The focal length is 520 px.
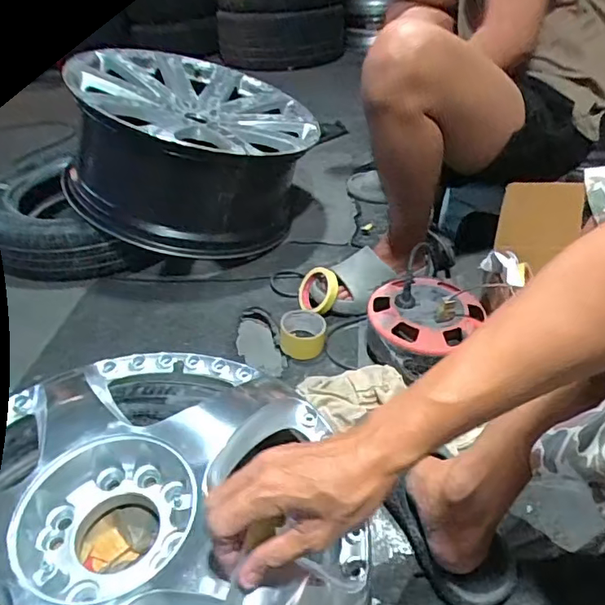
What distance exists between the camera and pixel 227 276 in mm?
1201

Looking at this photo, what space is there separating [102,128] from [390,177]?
57.8 cm

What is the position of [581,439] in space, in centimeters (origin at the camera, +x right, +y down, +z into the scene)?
(23.8, 11.6, 44.4)

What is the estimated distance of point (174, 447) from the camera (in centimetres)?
48.7

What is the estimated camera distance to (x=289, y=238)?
1.319m

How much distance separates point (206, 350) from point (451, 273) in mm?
549

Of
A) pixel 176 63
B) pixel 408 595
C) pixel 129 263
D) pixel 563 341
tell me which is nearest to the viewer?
pixel 563 341

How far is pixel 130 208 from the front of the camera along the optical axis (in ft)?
3.632

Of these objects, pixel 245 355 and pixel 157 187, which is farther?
pixel 157 187

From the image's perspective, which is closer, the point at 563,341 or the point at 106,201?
the point at 563,341

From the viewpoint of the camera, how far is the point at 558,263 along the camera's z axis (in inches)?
13.88

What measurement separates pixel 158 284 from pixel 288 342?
394 mm

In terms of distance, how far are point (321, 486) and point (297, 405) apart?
20.2 cm

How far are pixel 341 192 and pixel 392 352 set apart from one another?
2.600 feet

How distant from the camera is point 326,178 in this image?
64.73 inches

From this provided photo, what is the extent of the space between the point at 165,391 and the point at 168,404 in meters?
0.016

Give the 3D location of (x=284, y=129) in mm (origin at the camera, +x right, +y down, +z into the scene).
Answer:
(-43, -409, 1230)

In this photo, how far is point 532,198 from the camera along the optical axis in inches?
35.36

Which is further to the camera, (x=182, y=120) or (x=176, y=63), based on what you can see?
(x=176, y=63)

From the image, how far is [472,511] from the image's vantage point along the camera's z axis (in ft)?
1.893

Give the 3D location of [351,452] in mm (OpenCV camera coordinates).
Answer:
(35, 108, 374)

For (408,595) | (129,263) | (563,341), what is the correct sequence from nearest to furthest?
1. (563,341)
2. (408,595)
3. (129,263)

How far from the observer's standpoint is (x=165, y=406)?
25.97 inches
